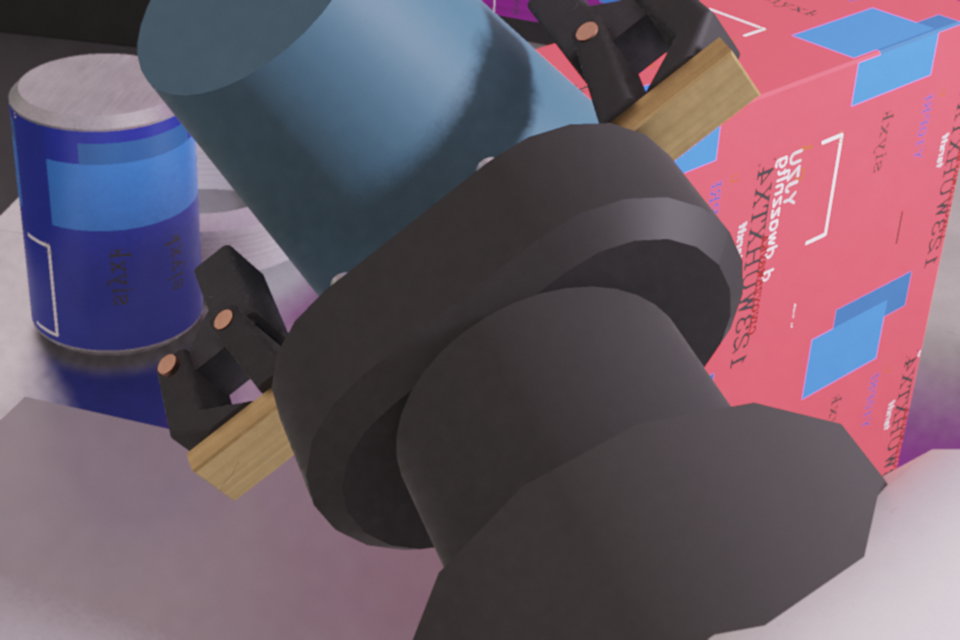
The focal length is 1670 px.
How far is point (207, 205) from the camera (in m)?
0.833
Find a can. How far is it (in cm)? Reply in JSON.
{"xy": [105, 206], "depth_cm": 66.7}
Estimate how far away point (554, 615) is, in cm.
21.6
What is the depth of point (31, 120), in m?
0.656
